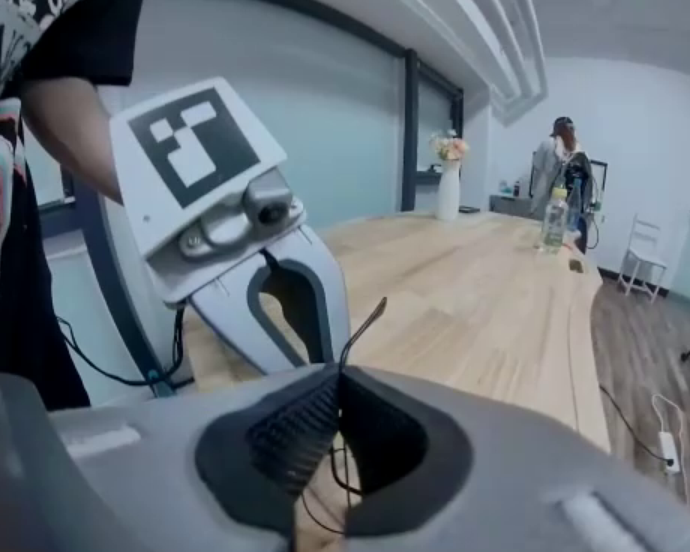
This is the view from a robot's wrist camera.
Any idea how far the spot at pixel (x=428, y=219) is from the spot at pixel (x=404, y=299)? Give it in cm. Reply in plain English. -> Measured point to point, the spot at pixel (x=428, y=219) and the spot at pixel (x=404, y=299) are 65.5 centimeters apart.
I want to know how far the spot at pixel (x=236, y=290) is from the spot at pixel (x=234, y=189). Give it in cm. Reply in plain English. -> A string stretched from the spot at pixel (x=236, y=290) to the spot at pixel (x=234, y=189) would measure 5.3 centimeters.
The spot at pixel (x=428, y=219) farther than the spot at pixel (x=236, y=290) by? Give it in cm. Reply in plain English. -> With the spot at pixel (x=236, y=290) set to zero depth, the spot at pixel (x=428, y=219) sits at 76.4 centimeters.
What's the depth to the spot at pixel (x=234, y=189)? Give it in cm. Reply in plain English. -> From the viewpoint of this photo, the spot at pixel (x=234, y=189) is 10.1 centimeters away.
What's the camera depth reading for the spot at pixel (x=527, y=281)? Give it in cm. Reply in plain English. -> Along the camera's viewing axis, the spot at pixel (x=527, y=281) is 37.1 centimeters out.
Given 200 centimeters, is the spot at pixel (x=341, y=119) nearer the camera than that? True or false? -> true
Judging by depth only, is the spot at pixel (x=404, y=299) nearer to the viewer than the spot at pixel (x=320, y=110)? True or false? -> true
